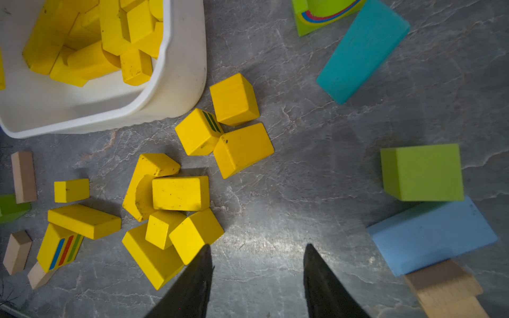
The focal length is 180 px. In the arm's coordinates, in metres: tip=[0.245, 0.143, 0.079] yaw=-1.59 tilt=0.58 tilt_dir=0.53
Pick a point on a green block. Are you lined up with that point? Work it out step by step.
Green block: pixel (421, 173)
Where the gripper would land: (281, 217)
Gap right in the image ≈ 0.088 m
Gap up in the image ≈ 0.041 m
Image right, in the arm's axes = (cos(yaw), sin(yaw)) = (cos(-1.59), sin(-1.59)) = (-0.019, -1.000)
Image up, in the arm's axes = (-sin(yaw), cos(yaw)) = (1.000, -0.019)
Move = gap right × image right + gap up × image up = 0.088 × (-0.019, -1.000) + 0.041 × (1.000, -0.019) = (0.039, -0.089) m
Goal = tip + move = (0.245, 0.143) + (0.039, -0.089) = (0.284, 0.054) m
Length of the move = √(0.039² + (-0.089)²) = 0.097 m
Lined up (within 0.02 m)? 0.097 ≥ 0.02, so no
